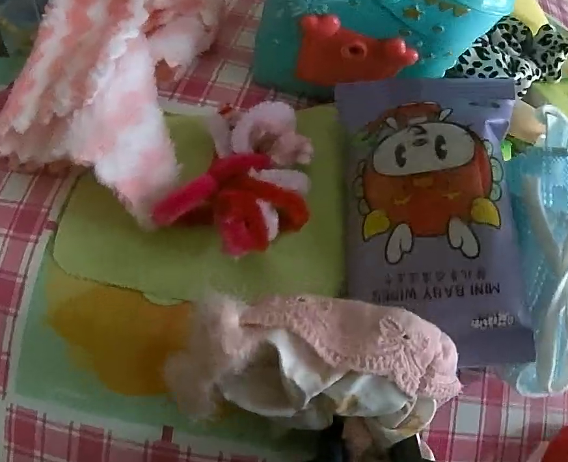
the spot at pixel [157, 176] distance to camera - 12 centimetres
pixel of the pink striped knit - [103, 70]
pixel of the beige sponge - no beige sponge visible
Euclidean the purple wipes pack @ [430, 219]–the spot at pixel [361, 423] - 6 centimetres
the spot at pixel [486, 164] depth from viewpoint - 10 centimetres
